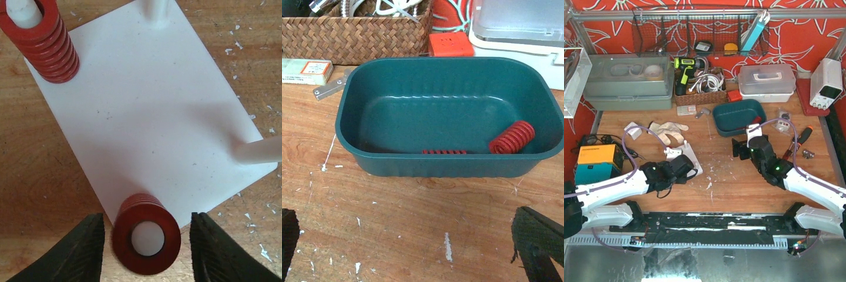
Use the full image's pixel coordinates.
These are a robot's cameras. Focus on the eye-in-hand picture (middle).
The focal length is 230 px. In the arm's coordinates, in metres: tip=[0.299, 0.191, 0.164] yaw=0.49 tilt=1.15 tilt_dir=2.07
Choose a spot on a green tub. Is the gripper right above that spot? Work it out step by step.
Green tub: at (452, 162)
Spot straight below the gripper: (409, 276)
Error right in the picture ≈ 0.042 m
Error up in the picture ≈ 0.087 m
Picture right, in the arm's axes = (cos(yaw), sin(yaw)) = (cos(0.49), sin(0.49)) = (0.882, 0.471)
Picture up, in the arm's axes = (-sin(yaw), cos(yaw)) = (-0.471, 0.882)
Move = error right × picture right + error up × picture up = 0.042 × (0.882, 0.471) + 0.087 × (-0.471, 0.882) = (-0.004, 0.097) m
Target = tip + move = (0.299, 0.191) + (-0.004, 0.097) = (0.295, 0.288) m
Distance to move = √((-0.004)² + 0.097²) = 0.097 m
Lined up (within 0.02 m)? 0.097 ≥ 0.02, so no
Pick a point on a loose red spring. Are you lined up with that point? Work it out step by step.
Loose red spring: at (512, 136)
Spot straight below the gripper: (409, 276)
Error right in the picture ≈ 0.125 m
Error up in the picture ≈ 0.141 m
Picture right, in the arm's axes = (cos(yaw), sin(yaw)) = (cos(0.49), sin(0.49)) = (0.882, 0.471)
Picture up, in the arm's axes = (-sin(yaw), cos(yaw)) = (-0.471, 0.882)
Move = error right × picture right + error up × picture up = 0.125 × (0.882, 0.471) + 0.141 × (-0.471, 0.882) = (0.044, 0.183) m
Target = tip + move = (0.299, 0.191) + (0.044, 0.183) = (0.343, 0.374) m
Distance to move = √(0.044² + 0.183²) = 0.188 m
Lined up (within 0.02 m)? 0.188 ≥ 0.02, so no
